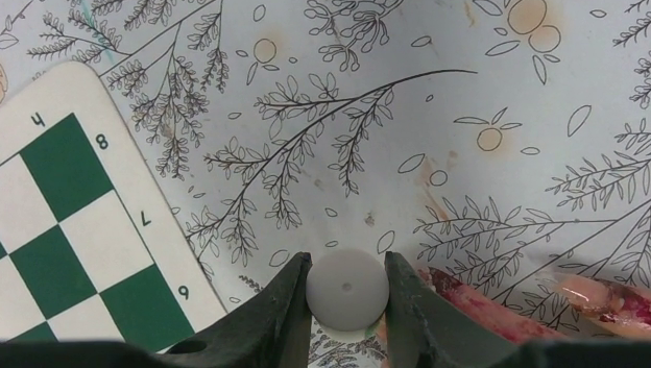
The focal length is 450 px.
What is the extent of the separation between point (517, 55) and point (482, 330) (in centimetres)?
10.6

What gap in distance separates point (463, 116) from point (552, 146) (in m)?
0.032

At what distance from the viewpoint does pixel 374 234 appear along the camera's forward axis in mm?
174

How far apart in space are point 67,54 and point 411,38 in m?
0.146

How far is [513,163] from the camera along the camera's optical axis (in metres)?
0.156

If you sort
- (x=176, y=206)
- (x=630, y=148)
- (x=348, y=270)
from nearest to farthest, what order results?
(x=348, y=270), (x=630, y=148), (x=176, y=206)

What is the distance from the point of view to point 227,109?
0.600ft

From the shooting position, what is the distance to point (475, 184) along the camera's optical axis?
0.526ft

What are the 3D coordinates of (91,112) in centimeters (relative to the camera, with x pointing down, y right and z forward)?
(-3.1, -10.0, 20.0)

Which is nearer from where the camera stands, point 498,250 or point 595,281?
point 595,281

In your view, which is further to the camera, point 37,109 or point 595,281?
point 37,109

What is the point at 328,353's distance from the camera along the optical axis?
0.612ft

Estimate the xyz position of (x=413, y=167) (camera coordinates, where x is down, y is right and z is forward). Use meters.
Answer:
(-0.006, 0.033, 0.166)

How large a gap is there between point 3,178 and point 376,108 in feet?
0.587

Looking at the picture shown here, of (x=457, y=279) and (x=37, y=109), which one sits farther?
(x=37, y=109)

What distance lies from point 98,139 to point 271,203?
83 millimetres

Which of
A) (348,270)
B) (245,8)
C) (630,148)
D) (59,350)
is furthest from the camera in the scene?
(245,8)

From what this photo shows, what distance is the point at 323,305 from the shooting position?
0.398 feet

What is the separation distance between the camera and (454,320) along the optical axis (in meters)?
0.086

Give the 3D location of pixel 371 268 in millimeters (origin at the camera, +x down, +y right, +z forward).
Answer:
(23, 13, 123)

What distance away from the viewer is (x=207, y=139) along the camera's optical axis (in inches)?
7.37

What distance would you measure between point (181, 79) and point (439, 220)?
11.6 cm

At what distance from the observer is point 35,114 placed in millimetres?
208
